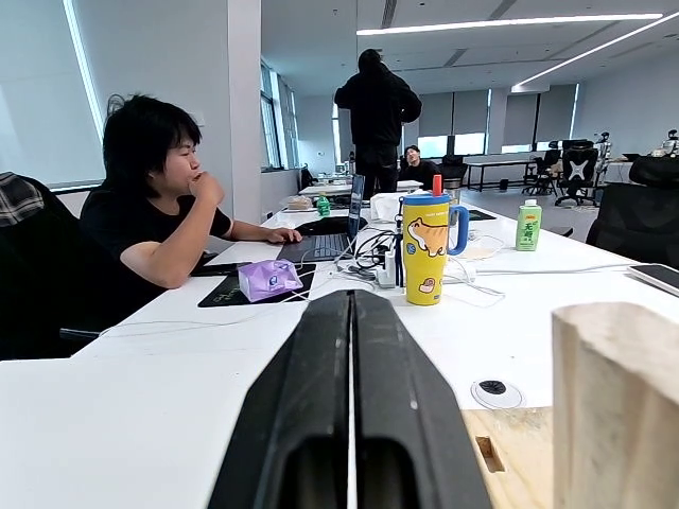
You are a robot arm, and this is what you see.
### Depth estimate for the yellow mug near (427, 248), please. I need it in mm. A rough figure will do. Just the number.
591

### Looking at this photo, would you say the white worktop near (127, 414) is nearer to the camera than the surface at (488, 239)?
Yes.

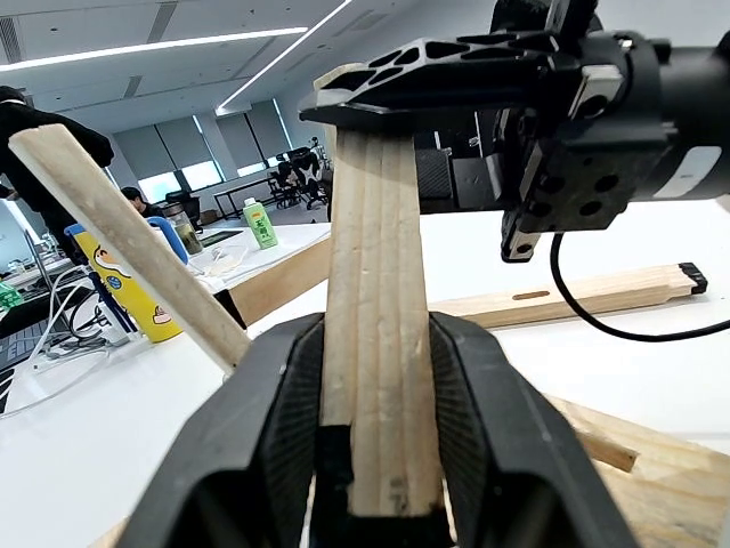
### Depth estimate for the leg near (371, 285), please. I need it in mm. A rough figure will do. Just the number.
91

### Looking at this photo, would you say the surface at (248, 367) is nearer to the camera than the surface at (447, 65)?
Yes.

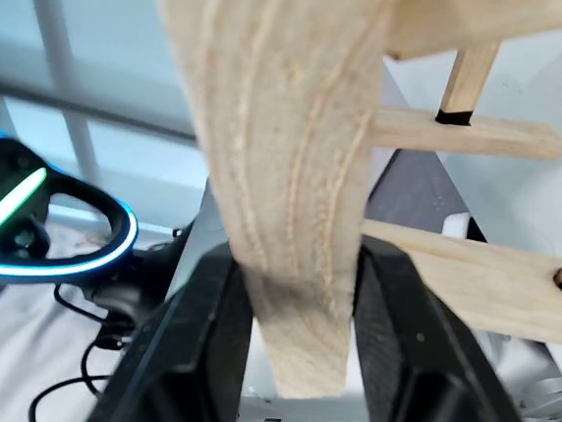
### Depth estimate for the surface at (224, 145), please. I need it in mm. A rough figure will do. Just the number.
61

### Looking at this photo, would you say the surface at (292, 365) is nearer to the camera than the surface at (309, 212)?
No.

